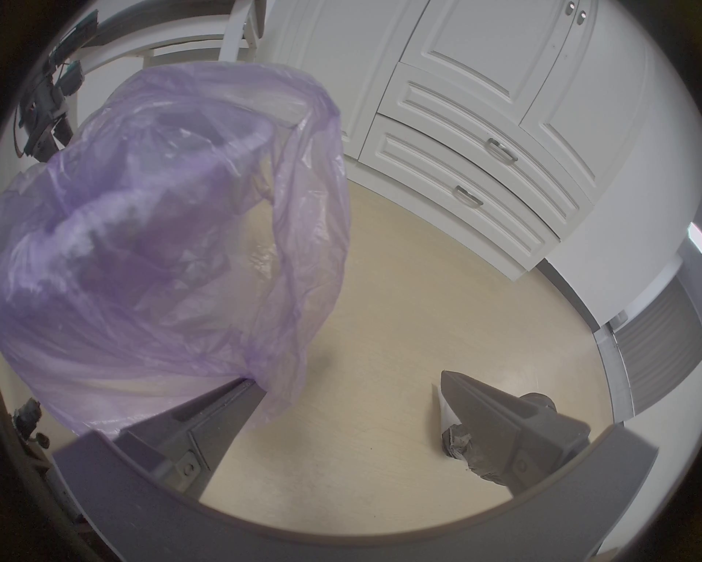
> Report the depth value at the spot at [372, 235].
487 millimeters.
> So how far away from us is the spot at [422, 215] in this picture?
662 millimeters.
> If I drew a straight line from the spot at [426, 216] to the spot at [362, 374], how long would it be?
609 millimeters.
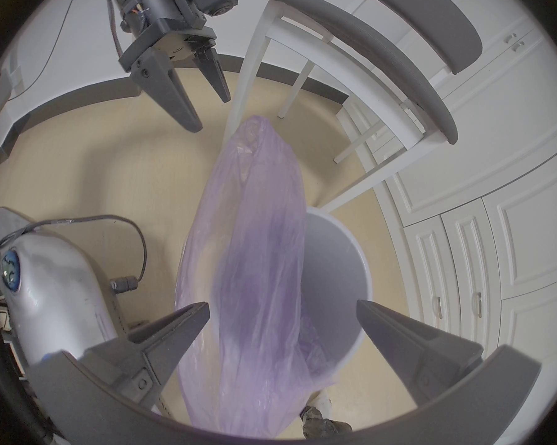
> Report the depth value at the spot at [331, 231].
237 millimeters.
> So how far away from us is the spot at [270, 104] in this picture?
668 millimeters.
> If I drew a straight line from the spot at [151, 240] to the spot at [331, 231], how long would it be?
386 millimeters.
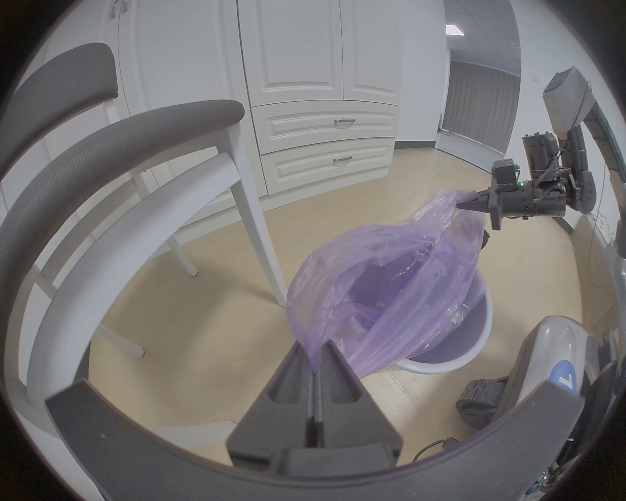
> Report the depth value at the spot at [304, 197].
831 millimeters.
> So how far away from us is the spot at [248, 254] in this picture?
585 millimeters.
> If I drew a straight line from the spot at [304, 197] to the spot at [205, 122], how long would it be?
749 millimeters.
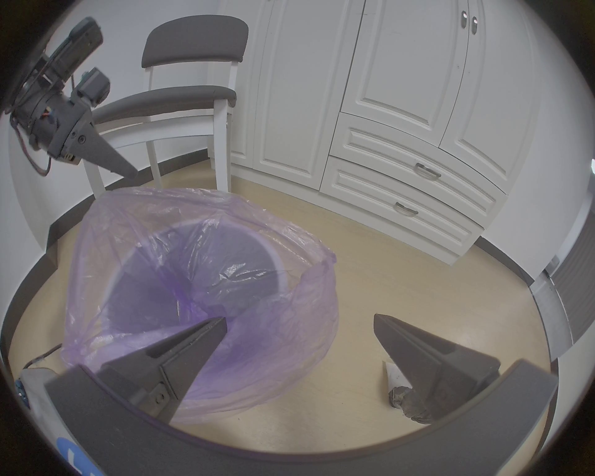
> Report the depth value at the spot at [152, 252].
178 millimeters.
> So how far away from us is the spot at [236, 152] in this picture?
821 millimeters.
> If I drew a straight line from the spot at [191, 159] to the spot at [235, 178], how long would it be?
482 millimeters.
